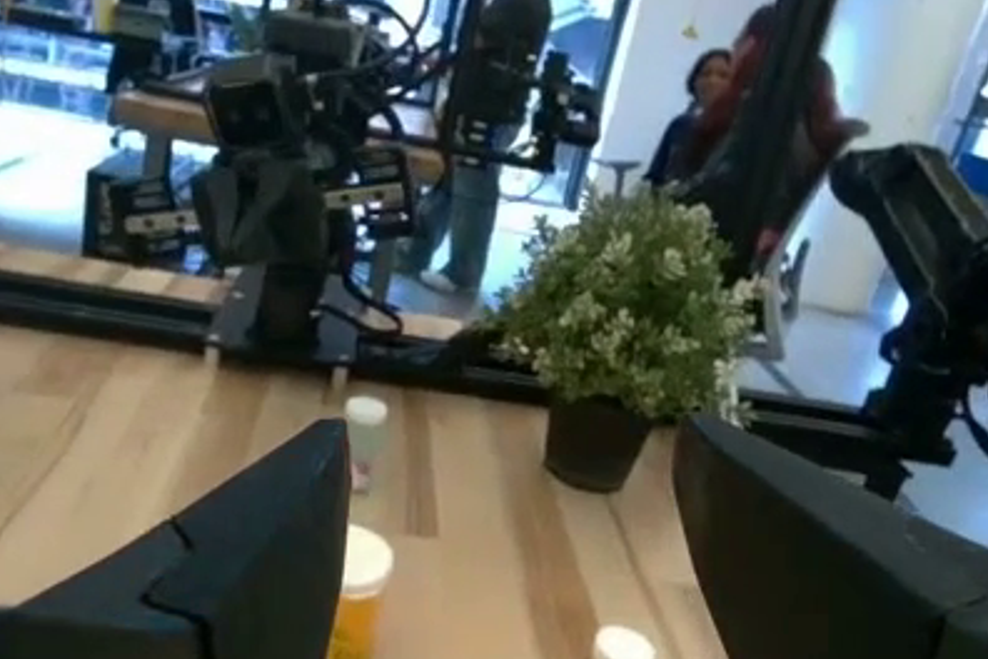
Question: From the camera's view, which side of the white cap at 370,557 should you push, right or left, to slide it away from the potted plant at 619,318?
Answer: Right.

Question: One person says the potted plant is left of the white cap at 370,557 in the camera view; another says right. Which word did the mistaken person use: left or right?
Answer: Left.

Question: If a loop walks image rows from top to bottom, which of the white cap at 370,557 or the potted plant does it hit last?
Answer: The white cap.

